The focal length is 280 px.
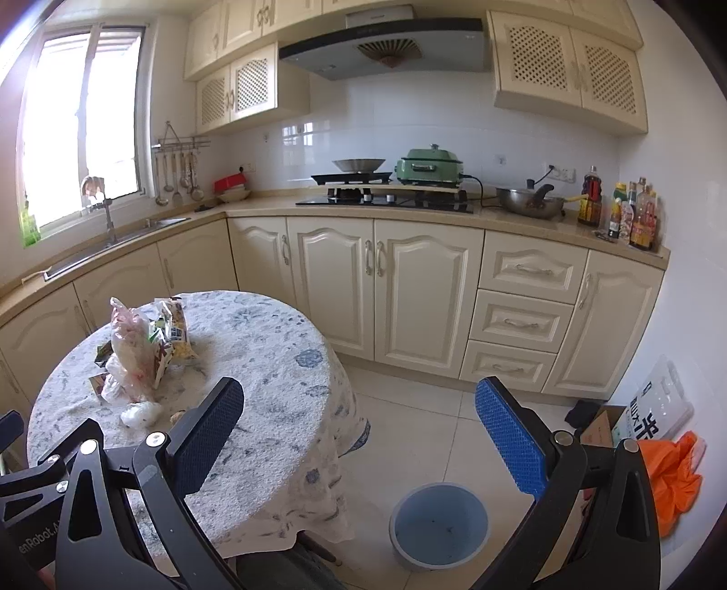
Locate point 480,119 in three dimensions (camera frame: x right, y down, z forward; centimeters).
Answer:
(60.4, -87.7, 107.3)

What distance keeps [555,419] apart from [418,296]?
846mm

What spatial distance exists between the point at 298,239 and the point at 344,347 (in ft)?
1.776

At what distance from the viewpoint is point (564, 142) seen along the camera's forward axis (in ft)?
3.066

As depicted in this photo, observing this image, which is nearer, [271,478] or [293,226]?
[271,478]

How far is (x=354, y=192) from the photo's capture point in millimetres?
1199

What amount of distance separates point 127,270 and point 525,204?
1.575 meters

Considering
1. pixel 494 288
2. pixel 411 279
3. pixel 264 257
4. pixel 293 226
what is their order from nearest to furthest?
pixel 494 288 < pixel 411 279 < pixel 293 226 < pixel 264 257

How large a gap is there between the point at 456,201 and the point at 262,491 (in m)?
1.161

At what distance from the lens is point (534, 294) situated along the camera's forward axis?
2.781ft

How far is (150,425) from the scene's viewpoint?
23.3 centimetres

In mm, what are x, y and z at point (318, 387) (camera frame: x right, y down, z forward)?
(-44, 104, 312)

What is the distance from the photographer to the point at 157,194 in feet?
4.347

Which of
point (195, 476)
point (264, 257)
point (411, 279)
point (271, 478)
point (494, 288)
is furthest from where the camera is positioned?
point (264, 257)

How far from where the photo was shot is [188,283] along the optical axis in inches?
45.03

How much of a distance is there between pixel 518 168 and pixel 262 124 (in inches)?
61.59

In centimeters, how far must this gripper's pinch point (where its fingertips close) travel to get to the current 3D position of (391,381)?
118.7

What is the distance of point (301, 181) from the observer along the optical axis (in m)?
1.628

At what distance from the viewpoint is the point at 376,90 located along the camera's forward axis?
1206mm

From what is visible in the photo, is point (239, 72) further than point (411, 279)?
Yes

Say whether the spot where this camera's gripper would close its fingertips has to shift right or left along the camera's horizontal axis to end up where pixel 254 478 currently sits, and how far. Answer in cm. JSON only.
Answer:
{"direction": "left", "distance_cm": 9.3}

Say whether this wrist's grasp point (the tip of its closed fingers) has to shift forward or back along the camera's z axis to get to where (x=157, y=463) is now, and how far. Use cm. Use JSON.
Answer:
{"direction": "back", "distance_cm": 7.6}

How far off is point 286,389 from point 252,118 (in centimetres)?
165.5

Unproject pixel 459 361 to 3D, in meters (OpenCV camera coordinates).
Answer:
(0.424, 0.264, 1.090)

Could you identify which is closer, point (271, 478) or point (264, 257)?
point (271, 478)

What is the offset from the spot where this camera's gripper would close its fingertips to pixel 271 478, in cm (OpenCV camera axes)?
(-7.6, 12.3, 7.4)

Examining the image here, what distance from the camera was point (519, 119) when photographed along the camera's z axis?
98.9 cm
